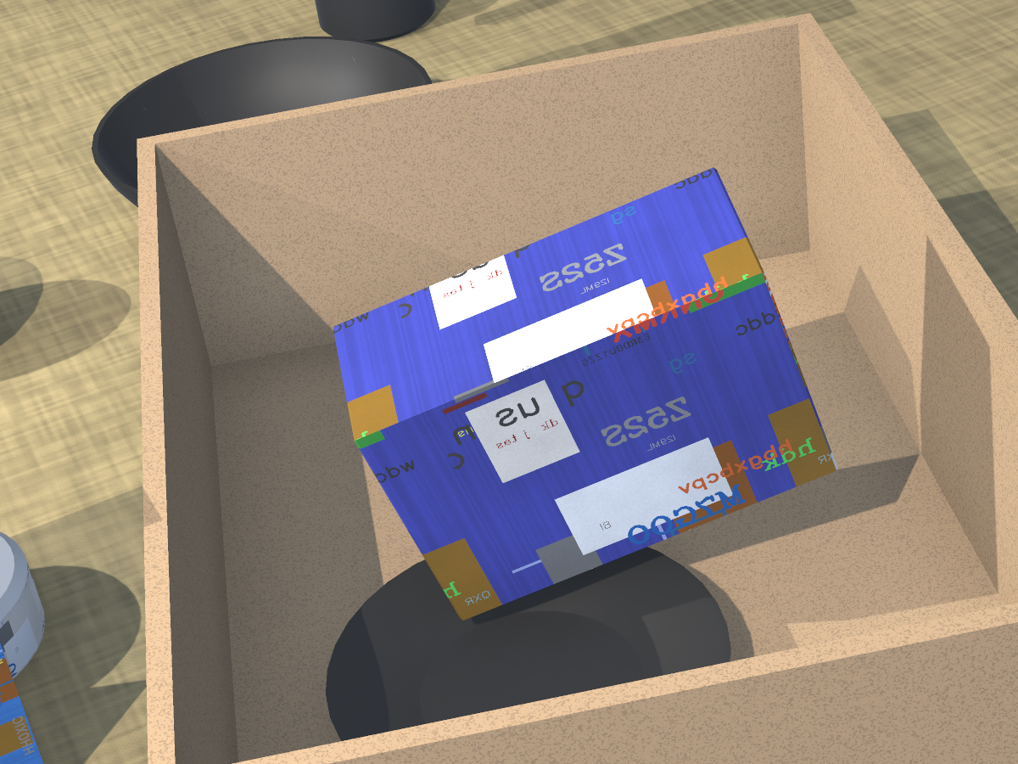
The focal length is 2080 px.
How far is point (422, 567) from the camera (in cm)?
79.6
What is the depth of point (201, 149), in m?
0.900
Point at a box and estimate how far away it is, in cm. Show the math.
Location: (582, 396)
Edges: (378, 478), (780, 316)
Size in pixels = √((780 − 378)² + (478 − 316)²) = 433 px
Real size ≈ 14.9 cm
Depth = focal length × real size / size in pixels = 2080 × 14.9 / 433 = 71.6 cm
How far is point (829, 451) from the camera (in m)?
0.754
